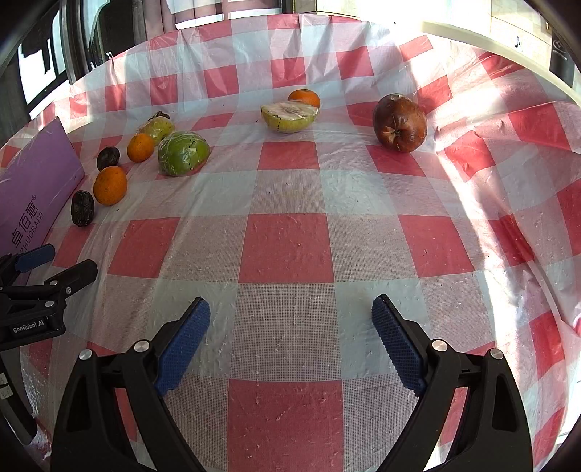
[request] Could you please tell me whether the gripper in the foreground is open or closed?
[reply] The gripper in the foreground is open.
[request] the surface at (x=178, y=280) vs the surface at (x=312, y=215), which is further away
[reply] The surface at (x=312, y=215)
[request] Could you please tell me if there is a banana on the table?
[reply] No, there is no banana to be seen on the table.
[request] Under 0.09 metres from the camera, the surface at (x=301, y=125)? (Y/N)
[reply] N
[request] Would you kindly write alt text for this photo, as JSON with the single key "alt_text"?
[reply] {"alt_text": "Black gripper fingers with blue pads over a table with a red and white checkered cloth, with several round orange, green and dark fruit-like items towards the back."}
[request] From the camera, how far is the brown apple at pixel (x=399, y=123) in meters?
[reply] Around 0.184 metres
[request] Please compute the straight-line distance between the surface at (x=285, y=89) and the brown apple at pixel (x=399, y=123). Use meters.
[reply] Around 0.213 metres
